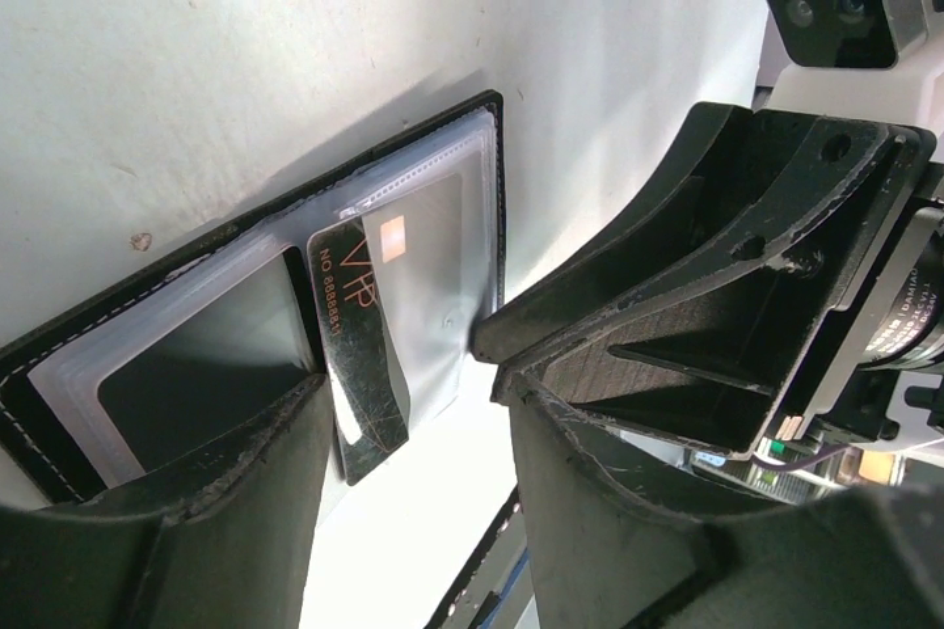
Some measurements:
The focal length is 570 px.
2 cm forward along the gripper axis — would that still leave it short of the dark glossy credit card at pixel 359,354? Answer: No.
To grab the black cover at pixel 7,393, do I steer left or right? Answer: left
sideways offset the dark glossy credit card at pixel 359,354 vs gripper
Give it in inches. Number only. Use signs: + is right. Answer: -0.6
